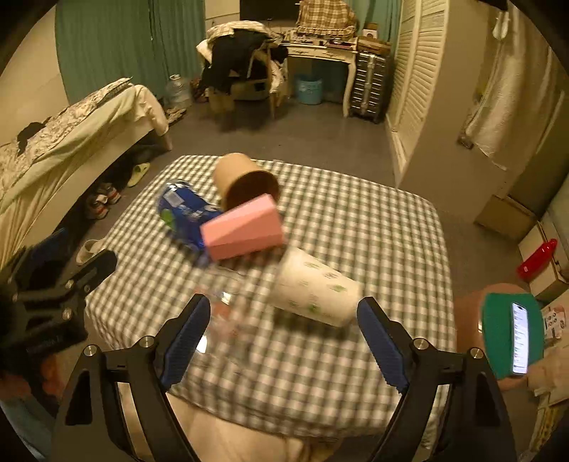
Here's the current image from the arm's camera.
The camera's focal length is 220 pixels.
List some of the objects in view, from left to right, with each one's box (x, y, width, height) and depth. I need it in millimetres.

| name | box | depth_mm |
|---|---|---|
| blue plastic package | [158, 179, 64, 73] | 259 |
| clear plastic bottle | [166, 74, 26, 36] | 1940 |
| pink box | [200, 194, 84, 66] | 255 |
| brown paper cup | [213, 152, 67, 59] | 283 |
| white paper roll | [269, 247, 94, 80] | 199 |
| blue trash bin | [296, 75, 27, 30] | 1895 |
| black suitcase | [350, 52, 40, 71] | 1635 |

